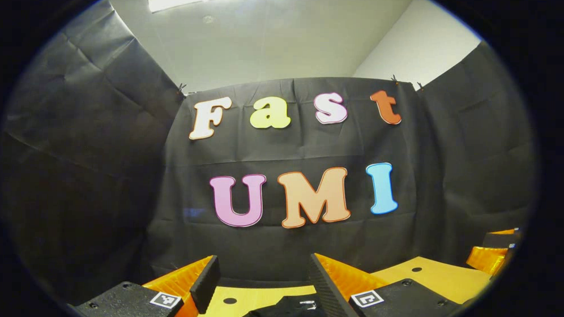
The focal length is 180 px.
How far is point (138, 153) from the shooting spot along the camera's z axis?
24.97 inches

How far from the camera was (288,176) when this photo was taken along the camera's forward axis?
0.784 m

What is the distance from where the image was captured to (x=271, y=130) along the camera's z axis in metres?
0.889

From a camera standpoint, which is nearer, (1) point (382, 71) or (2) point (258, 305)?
(2) point (258, 305)

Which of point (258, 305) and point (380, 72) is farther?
point (380, 72)

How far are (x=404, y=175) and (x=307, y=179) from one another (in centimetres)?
50.3

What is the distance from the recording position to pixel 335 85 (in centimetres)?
95.5

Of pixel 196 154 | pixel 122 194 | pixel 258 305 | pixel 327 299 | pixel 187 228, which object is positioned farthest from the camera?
pixel 196 154

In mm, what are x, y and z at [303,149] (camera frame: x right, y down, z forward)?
(102, -50, 832)

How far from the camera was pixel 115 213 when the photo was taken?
439mm

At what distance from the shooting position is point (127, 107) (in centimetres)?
51.8

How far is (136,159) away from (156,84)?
47.1 centimetres

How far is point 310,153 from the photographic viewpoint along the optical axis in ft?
2.691

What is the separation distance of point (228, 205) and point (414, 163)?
3.106 ft

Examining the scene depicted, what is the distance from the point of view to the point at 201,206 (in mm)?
769

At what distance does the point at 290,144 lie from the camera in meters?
0.849

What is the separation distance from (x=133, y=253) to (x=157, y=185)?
0.438 m

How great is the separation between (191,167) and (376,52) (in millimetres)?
1563

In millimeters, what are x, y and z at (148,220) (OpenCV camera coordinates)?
(-672, 348, 672)

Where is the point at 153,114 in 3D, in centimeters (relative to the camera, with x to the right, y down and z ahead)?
(-65.6, -27.9, 72.9)

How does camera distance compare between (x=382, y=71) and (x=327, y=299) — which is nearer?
(x=327, y=299)

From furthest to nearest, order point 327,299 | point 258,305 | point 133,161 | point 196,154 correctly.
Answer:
1. point 196,154
2. point 133,161
3. point 258,305
4. point 327,299

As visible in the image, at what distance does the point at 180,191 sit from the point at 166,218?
186 mm
